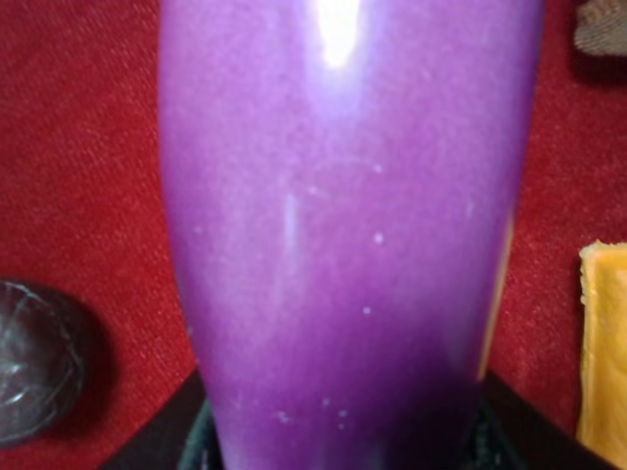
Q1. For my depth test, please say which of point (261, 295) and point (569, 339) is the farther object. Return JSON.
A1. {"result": "point (569, 339)"}

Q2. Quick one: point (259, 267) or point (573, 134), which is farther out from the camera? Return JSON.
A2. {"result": "point (573, 134)"}

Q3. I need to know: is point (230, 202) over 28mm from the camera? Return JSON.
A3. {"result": true}

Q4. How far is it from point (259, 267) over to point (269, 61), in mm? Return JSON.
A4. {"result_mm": 22}

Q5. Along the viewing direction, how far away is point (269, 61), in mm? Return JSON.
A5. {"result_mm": 60}

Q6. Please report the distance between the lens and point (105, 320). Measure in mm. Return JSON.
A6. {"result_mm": 239}

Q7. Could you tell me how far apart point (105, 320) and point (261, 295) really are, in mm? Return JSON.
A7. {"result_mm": 192}

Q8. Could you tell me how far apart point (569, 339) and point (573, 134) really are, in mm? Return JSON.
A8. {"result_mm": 76}

